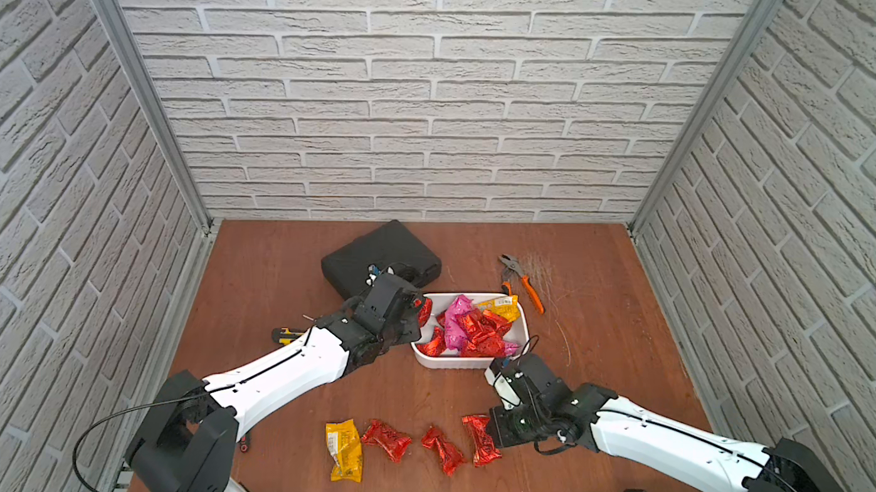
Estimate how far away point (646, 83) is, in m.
0.964
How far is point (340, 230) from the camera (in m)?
1.219
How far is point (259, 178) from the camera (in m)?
1.162
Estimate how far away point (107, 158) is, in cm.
85.6
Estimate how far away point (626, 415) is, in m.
0.570
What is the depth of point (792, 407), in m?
0.777
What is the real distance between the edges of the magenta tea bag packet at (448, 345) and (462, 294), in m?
0.114
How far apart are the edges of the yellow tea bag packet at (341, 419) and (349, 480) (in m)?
0.105
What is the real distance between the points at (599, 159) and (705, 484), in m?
0.823
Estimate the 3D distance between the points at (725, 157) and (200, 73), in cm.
110.7
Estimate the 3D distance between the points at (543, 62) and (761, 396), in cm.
76.5
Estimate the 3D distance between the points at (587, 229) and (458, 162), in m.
0.415
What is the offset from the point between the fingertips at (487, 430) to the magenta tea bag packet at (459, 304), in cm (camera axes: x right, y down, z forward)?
-3.4, -22.5, 13.1
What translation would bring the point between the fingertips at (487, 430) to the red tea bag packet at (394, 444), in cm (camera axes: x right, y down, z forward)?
-17.3, 1.7, -2.3
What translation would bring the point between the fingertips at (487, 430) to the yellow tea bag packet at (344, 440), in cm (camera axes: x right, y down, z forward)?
-26.3, 0.4, -3.8
